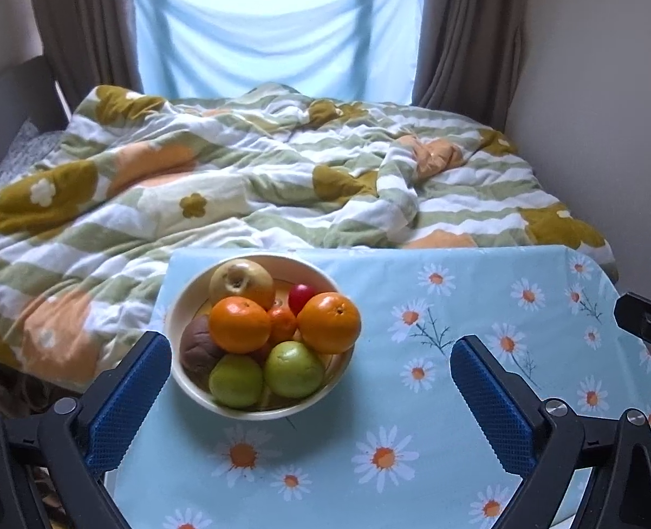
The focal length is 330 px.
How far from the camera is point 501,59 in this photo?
112.3cm

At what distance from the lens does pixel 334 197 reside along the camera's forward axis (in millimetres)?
805

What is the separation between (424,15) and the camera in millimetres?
1068

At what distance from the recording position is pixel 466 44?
111.0cm

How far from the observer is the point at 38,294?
0.548 metres

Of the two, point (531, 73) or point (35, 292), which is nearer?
point (35, 292)

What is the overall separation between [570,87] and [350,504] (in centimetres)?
132.7

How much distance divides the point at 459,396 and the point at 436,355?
2.22 inches

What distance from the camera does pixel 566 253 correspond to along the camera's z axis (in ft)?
1.573

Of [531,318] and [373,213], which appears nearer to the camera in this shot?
[531,318]

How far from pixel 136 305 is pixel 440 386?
1.738 ft

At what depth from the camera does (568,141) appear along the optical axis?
907mm

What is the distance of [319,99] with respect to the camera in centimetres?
123.2

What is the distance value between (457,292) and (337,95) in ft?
4.379

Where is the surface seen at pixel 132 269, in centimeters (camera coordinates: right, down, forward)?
(-41.4, 1.8, 63.5)

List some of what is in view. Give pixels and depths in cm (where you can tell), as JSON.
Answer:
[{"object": "yellow apple", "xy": [241, 280], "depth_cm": 33.5}, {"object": "small red fruit", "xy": [301, 296]}]

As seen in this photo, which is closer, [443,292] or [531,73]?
[443,292]

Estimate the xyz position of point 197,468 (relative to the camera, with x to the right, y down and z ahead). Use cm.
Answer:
(-11.8, 19.7, 25.7)
